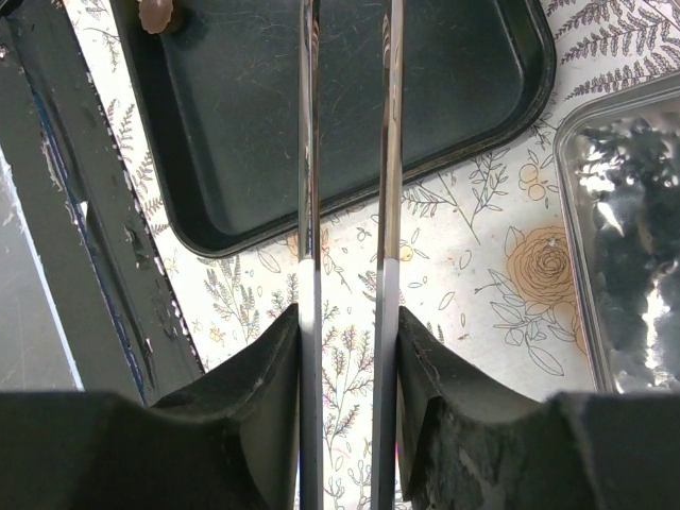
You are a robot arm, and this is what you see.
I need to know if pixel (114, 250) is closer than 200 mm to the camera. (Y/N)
N.
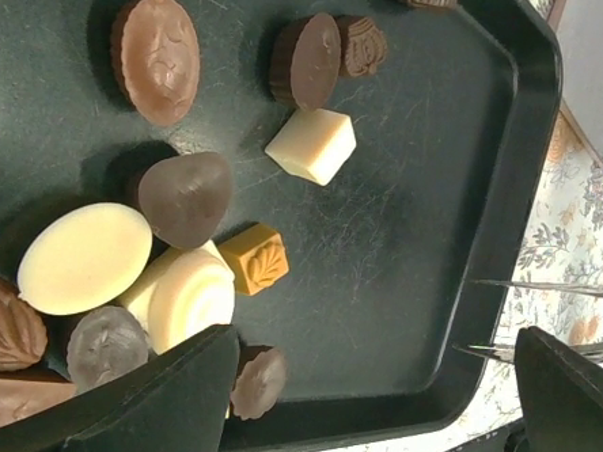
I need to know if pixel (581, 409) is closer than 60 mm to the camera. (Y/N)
N.
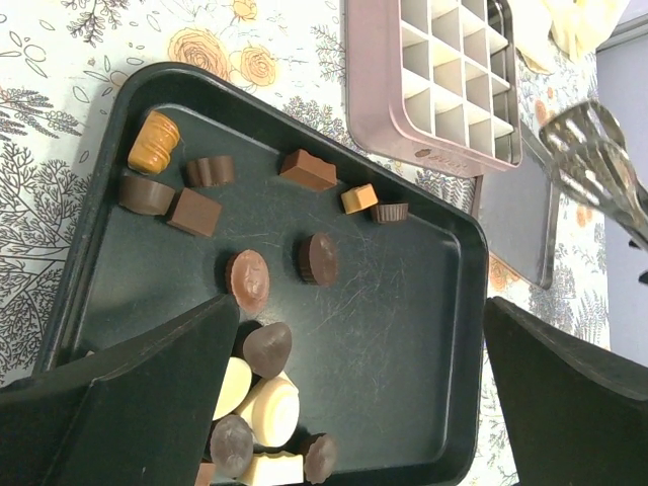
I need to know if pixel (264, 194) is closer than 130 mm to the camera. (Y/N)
N.
